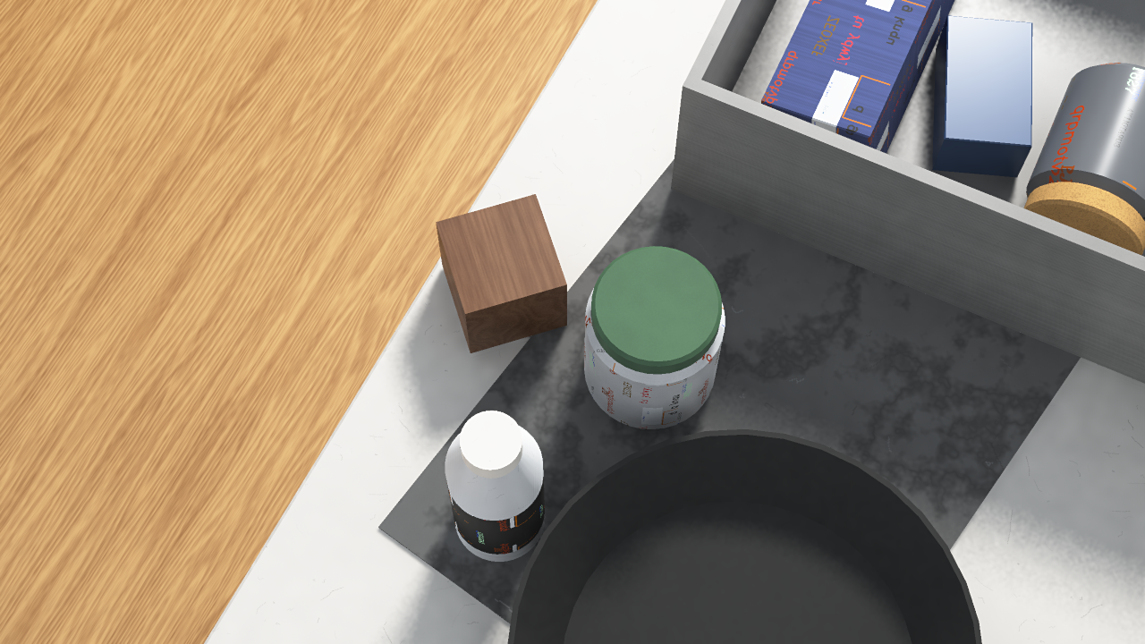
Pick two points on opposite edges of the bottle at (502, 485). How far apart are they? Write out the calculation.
True span ≈ 4.7 cm
Opposite edges: (449, 489), (543, 482)
Span in the image = sqrt((543 - 449)^2 + (489 - 482)^2) = 94 px
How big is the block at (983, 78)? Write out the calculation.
True span ≈ 9.0 cm
Opposite edges: (981, 174), (985, 19)
Span in the image = sqrt((985 - 981)^2 + (174 - 19)^2) = 155 px
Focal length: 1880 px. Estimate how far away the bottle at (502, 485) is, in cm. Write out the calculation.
Distance = focal length * true span / span in the image = 1880 * 4.7 / 94 = 94.0 cm
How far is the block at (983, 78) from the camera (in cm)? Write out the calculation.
Distance = focal length * true span / span in the image = 1880 * 9.0 / 155 = 109.2 cm
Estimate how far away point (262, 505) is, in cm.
187.8
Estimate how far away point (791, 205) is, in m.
1.051
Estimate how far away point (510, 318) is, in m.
1.031
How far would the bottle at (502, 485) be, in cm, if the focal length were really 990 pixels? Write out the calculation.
Distance = focal length * true span / span in the image = 990 * 4.7 / 94 = 49.5 cm
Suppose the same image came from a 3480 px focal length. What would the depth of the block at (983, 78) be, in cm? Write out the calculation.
Distance = focal length * true span / span in the image = 3480 * 9.0 / 155 = 202.1 cm
